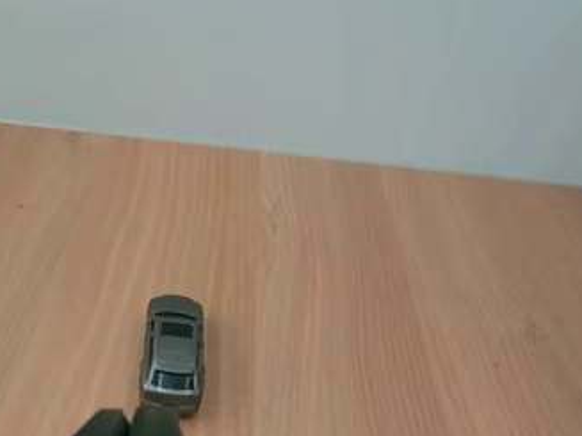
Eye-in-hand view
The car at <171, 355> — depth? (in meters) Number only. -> 0.278
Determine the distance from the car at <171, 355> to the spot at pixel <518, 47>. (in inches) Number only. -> 12.2
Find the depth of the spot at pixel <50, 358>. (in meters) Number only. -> 0.293
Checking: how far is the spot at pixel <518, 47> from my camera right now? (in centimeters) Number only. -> 45.8
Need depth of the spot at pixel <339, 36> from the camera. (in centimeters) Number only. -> 44.7
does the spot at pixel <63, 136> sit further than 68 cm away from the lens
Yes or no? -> no
